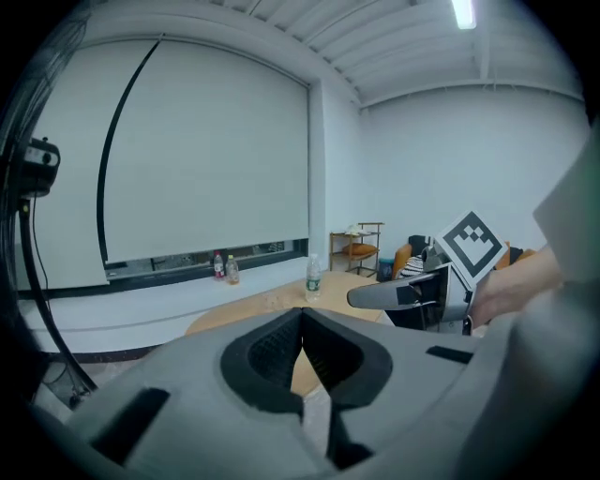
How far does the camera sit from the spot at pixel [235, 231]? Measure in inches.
41.6 in
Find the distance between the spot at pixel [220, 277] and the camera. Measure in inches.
37.8 in
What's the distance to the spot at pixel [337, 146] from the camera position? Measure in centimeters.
144.3 cm
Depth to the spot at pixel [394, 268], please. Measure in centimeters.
130.8 cm
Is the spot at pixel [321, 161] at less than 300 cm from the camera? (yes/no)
Yes
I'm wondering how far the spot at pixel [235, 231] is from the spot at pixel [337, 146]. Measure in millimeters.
1439 mm
